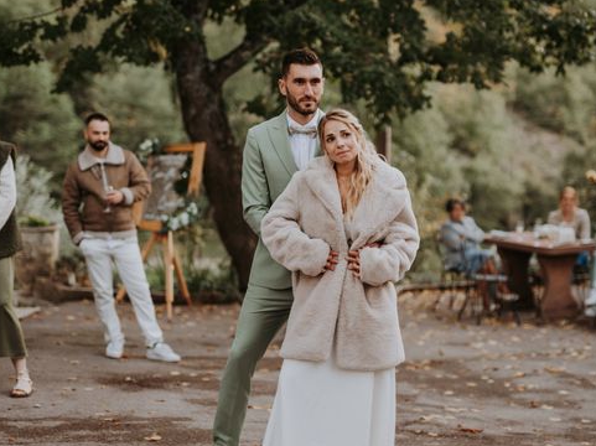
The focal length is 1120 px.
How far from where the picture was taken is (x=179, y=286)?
1680 cm

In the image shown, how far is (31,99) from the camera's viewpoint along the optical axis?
2829cm

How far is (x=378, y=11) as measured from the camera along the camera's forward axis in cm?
1495

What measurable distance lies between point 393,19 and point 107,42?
151 inches

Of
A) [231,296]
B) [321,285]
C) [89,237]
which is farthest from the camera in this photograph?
[231,296]

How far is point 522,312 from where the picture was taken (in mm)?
16406

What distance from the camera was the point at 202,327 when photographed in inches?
540

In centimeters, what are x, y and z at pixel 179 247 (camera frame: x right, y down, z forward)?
(-205, 42, 1934)

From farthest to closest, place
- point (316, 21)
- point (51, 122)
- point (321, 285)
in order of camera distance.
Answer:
1. point (51, 122)
2. point (316, 21)
3. point (321, 285)

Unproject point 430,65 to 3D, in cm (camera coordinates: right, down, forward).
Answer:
(185, -221, 1567)

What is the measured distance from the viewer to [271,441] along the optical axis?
5252 millimetres

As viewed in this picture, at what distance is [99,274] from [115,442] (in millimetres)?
3842

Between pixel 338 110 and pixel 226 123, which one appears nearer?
pixel 338 110

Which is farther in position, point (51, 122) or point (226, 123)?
point (51, 122)

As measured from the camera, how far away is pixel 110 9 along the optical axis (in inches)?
540

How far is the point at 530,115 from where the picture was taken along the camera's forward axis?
42.3m

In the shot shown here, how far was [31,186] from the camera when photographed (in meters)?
18.9

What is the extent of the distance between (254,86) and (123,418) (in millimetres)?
22257

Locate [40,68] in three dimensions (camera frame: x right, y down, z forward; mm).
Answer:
(-6389, -3824, 27854)

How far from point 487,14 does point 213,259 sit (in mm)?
7722

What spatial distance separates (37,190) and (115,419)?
12.0 meters

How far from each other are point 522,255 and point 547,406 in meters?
7.65

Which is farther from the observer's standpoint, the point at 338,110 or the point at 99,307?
the point at 99,307
